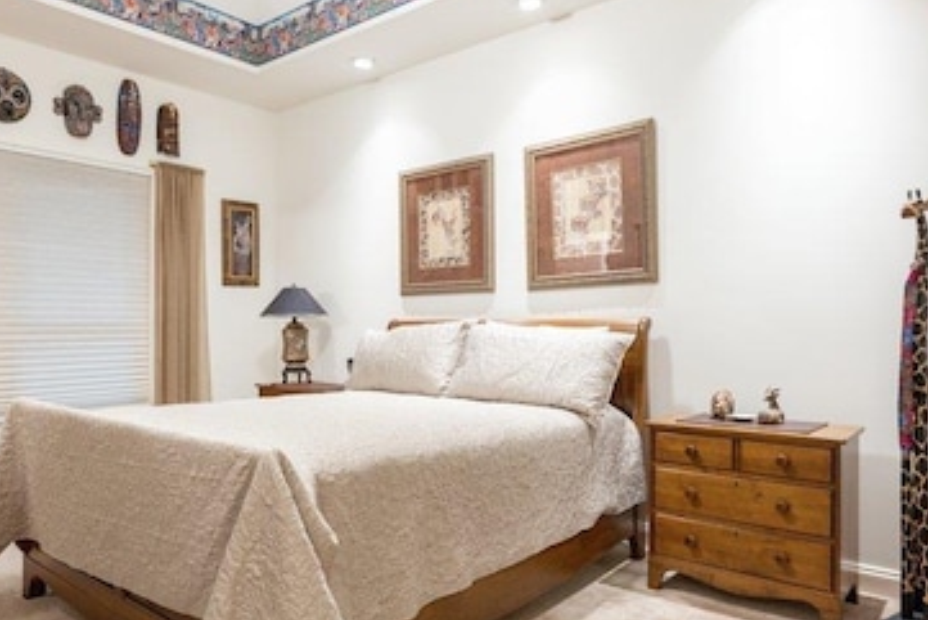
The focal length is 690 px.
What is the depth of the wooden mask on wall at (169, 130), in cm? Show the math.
Endpoints: (168, 102), (168, 157)
Actual size ≈ 37.9 cm
Size in the image = 157 - 102 = 55 px
Depth = focal length · actual size / size in the image = 690 · 37.9 / 55 = 475.5 cm
